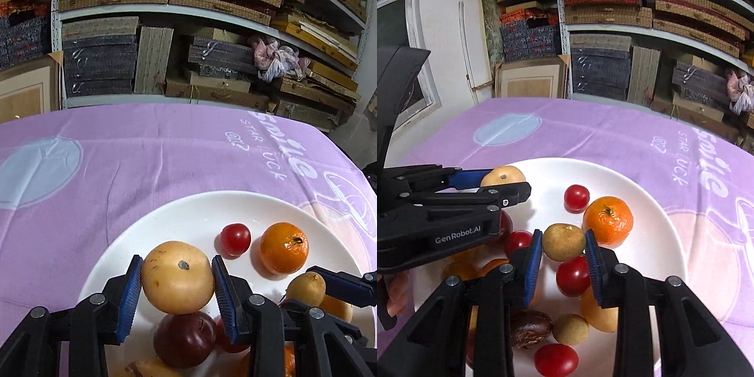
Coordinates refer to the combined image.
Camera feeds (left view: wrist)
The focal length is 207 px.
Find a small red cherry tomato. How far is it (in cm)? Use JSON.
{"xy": [236, 238], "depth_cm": 16.4}
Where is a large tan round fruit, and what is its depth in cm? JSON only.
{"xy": [178, 277], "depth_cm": 10.1}
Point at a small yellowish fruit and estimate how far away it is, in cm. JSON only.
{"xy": [306, 288], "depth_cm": 10.0}
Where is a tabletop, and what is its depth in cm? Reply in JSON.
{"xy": [77, 198], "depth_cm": 21.1}
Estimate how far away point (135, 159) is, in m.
0.264
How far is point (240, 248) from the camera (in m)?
0.166
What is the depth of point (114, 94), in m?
0.983
